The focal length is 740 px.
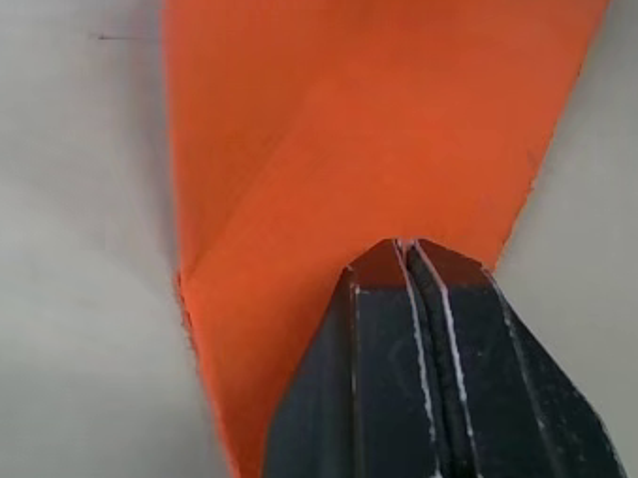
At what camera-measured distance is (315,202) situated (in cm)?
10.5

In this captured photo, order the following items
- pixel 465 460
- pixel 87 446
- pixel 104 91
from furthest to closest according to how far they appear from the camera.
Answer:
pixel 104 91 → pixel 87 446 → pixel 465 460

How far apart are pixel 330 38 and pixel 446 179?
31 millimetres

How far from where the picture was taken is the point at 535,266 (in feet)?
0.357

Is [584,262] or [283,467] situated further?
[584,262]

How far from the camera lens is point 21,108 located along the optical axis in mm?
110

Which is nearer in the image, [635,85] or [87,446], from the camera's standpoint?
[87,446]

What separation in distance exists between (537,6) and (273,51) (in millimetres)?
57

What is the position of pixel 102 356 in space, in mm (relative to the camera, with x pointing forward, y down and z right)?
(93, 14, -27)

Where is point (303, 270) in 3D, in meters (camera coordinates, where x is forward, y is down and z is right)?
(0.099, 0.004, -0.002)

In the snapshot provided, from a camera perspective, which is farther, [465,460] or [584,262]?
[584,262]

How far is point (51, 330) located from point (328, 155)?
4.5 cm

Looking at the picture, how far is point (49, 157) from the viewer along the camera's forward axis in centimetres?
10.7

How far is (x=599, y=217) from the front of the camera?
115mm

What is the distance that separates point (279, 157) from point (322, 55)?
0.068ft

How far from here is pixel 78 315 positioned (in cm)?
9.5

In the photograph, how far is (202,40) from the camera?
0.358 ft

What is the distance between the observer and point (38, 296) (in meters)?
0.096

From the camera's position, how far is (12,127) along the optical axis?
0.109 metres

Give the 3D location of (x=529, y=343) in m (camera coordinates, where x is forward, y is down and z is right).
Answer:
(0.071, 0.010, 0.020)

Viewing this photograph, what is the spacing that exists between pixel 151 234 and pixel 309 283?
0.023m

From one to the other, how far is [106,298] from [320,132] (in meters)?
0.039

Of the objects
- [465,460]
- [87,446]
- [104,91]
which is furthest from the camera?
[104,91]
